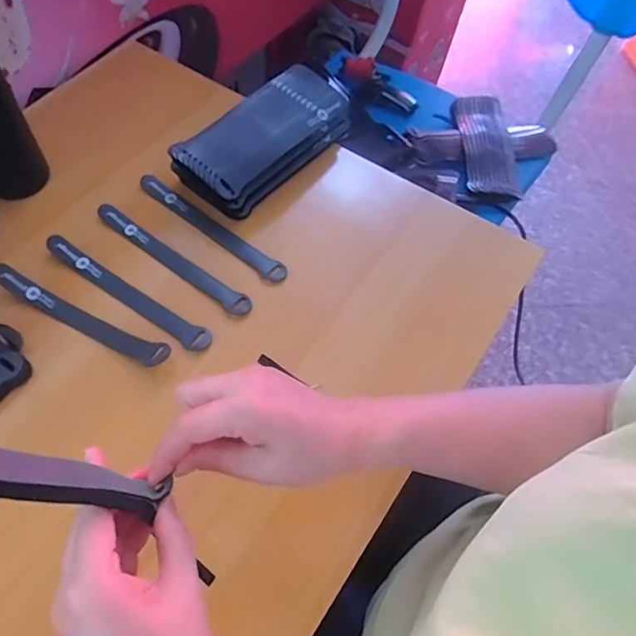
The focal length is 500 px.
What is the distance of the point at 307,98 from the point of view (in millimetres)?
574

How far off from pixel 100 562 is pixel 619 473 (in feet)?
0.81

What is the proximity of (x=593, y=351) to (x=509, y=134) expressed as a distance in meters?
0.64

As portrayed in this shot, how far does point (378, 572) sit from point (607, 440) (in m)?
0.25

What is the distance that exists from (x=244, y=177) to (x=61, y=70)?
0.38 meters

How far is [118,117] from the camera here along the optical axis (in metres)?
0.65

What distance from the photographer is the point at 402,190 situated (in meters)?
0.59

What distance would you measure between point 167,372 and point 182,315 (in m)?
0.06

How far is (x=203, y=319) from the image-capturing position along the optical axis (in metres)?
0.47

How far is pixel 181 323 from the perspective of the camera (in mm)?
463

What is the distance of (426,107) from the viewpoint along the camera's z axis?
833 millimetres

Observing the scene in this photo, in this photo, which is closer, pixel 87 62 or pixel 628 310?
pixel 87 62

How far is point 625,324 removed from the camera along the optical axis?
1.32 meters

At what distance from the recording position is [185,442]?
275mm

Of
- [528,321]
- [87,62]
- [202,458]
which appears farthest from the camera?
[528,321]

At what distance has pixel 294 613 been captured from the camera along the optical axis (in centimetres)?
36.6

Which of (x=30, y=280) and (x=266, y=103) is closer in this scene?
(x=30, y=280)

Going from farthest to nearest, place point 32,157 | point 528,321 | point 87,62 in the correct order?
point 528,321 > point 87,62 > point 32,157

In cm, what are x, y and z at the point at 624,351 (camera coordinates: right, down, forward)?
(70.1, 7.6, 125.6)

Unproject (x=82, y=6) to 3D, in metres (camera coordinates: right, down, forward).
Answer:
(-0.321, -0.425, 0.638)

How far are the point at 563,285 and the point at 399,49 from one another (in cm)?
71.1

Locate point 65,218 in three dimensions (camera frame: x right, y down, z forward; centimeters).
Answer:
(-27.9, -10.9, 51.8)
